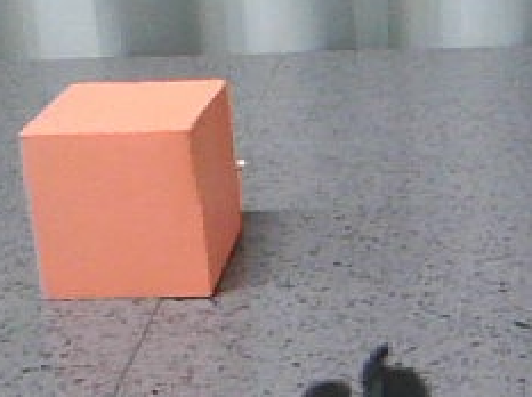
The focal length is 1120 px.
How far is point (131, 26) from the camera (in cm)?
72.2
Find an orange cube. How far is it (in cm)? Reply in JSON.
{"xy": [129, 188], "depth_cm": 38.2}
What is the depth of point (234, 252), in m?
0.430
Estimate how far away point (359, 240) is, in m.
0.432
